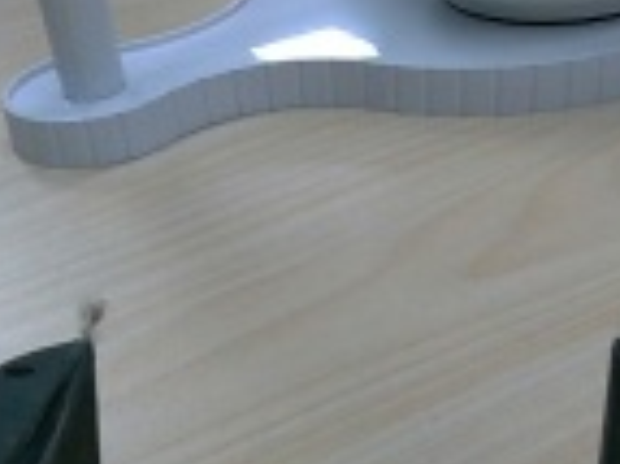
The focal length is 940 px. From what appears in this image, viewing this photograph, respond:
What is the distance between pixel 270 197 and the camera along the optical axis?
261mm

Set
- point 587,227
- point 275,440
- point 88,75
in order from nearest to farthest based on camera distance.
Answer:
point 275,440
point 587,227
point 88,75

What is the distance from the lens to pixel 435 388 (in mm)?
191

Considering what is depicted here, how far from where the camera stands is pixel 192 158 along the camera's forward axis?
0.928 ft

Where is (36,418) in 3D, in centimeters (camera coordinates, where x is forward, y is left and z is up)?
(8.2, 2.4, -1.7)

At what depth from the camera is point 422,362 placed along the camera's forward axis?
0.198 meters

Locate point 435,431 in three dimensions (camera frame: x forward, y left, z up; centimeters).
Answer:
(18.0, -2.4, -3.9)

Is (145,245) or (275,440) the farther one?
(145,245)

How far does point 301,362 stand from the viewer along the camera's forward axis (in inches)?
7.90

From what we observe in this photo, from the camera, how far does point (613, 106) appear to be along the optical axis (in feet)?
0.948

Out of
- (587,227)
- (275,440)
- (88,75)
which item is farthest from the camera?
(88,75)

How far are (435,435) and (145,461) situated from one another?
0.056 meters

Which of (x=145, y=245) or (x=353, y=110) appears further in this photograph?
(x=353, y=110)

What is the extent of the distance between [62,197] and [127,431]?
104 mm

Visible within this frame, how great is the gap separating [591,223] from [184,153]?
12.0cm

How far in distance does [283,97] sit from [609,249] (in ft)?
0.385

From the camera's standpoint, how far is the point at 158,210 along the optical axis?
0.260 metres

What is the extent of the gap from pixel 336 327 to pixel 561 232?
6.6 centimetres

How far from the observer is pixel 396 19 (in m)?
0.322

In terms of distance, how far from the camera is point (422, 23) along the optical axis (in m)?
0.315

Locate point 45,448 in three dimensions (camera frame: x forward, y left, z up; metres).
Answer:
(0.081, 0.023, -0.019)

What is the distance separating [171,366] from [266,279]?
0.120 feet
